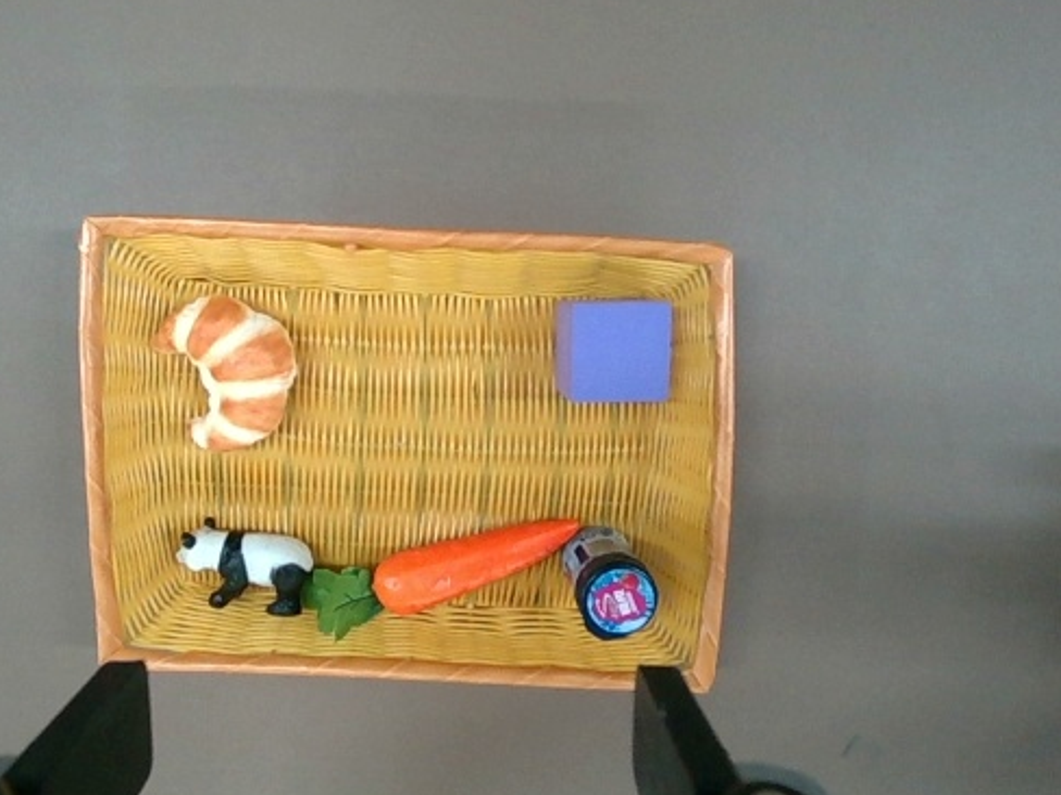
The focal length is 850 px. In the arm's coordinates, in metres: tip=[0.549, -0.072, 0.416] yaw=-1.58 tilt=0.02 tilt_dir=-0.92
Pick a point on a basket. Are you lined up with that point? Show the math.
Basket: at (429, 431)
Going straight down, the gripper lands at: (422, 441)
Offset right in the picture ≈ 0.005 m
Offset up in the picture ≈ 0.006 m
Picture right, in the arm's axes = (cos(yaw), sin(yaw)) = (cos(-1.58), sin(-1.58)) = (-0.009, -1.000)
Picture up, in the arm's axes = (-sin(yaw), cos(yaw)) = (1.000, -0.009)
Move = offset right × picture right + offset up × picture up = 0.005 × (-0.009, -1.000) + 0.006 × (1.000, -0.009) = (0.006, -0.005) m
New position = tip + move = (0.549, -0.072) + (0.006, -0.005) = (0.555, -0.077) m
Length of the move = √(0.006² + (-0.005)²) = 0.008 m
Lined up (within 0.02 m)? 0.008 < 0.02, so yes
